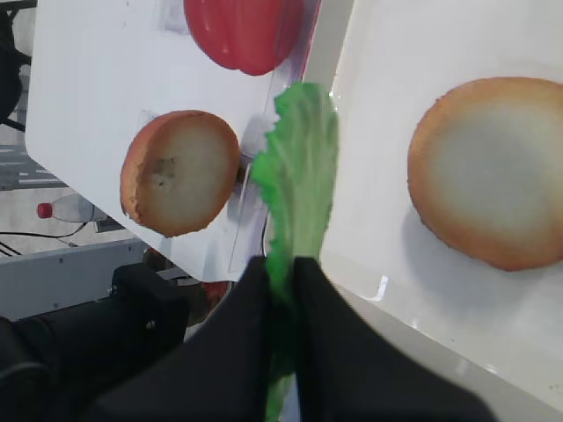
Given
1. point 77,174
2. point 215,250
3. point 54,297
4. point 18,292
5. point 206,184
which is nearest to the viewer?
point 206,184

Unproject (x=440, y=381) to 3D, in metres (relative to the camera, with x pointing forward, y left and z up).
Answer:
(0.062, -0.022, -0.026)

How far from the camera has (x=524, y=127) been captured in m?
0.211

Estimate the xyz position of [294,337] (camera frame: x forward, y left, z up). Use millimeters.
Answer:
(108, -3, -35)

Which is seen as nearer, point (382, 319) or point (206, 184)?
point (382, 319)

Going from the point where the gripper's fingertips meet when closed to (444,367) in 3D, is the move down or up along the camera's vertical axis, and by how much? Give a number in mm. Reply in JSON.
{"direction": "down", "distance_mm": 71}

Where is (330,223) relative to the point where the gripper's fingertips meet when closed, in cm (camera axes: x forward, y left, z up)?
(18.0, -3.3, 0.7)

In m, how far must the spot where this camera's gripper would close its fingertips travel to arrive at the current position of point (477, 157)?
0.150

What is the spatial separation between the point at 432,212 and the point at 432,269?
0.135 feet

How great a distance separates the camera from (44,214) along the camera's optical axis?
0.857 meters

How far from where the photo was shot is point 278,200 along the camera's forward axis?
0.106 m

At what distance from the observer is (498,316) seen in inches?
9.38

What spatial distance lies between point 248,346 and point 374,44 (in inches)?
9.74

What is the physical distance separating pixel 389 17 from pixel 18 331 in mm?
365

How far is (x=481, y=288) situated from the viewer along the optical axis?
24.3 centimetres

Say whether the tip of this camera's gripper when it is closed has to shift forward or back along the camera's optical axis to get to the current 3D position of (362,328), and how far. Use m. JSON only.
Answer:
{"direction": "back", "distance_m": 0.041}

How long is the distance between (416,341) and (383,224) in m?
0.073

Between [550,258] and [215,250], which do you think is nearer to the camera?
[550,258]

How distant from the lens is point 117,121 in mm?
461

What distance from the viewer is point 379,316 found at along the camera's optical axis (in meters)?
0.280

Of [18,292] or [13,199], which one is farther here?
[13,199]

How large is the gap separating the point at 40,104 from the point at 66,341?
0.343m

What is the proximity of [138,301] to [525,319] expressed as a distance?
0.334 meters

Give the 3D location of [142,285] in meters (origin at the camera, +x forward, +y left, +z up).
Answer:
(0.424, 0.140, -0.086)

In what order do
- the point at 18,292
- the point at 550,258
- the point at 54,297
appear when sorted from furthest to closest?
1. the point at 54,297
2. the point at 18,292
3. the point at 550,258

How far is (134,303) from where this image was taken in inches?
16.73

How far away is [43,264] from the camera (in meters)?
0.813
